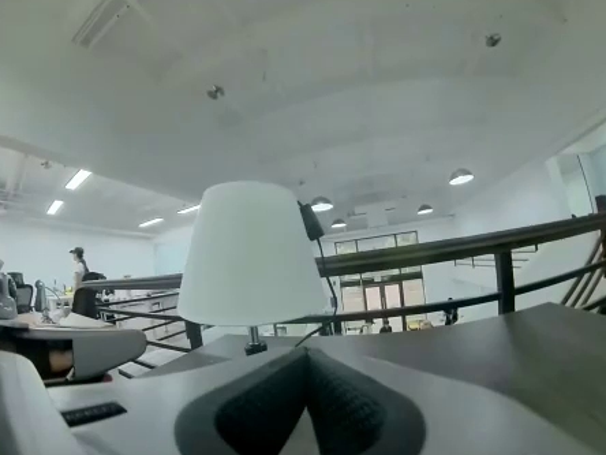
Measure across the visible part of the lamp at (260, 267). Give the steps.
True size ~ 17.4 cm
Edge pixels: (189, 252), (325, 282)
Apparent size = sqrt((325 - 189)**2 + (282 - 252)**2) = 139 px
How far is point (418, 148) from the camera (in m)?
4.101
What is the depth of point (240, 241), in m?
0.220
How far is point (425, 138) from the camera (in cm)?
379.4
